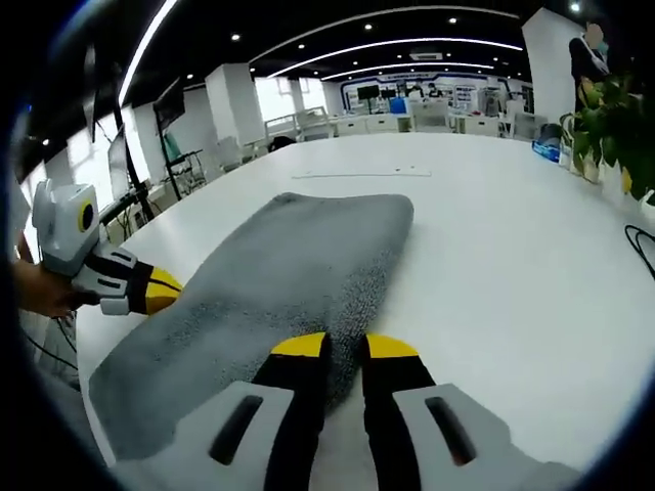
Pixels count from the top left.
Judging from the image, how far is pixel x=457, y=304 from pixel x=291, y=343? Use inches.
Straight line: 4.5 in.

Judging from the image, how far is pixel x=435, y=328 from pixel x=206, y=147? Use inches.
Straight line: 209.0 in.

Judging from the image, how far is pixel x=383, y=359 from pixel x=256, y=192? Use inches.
Straight line: 16.8 in.

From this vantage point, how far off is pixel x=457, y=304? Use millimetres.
Close to 134 mm.

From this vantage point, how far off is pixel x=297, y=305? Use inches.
About 5.4 in.

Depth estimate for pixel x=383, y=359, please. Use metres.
Its depth is about 0.082 m.

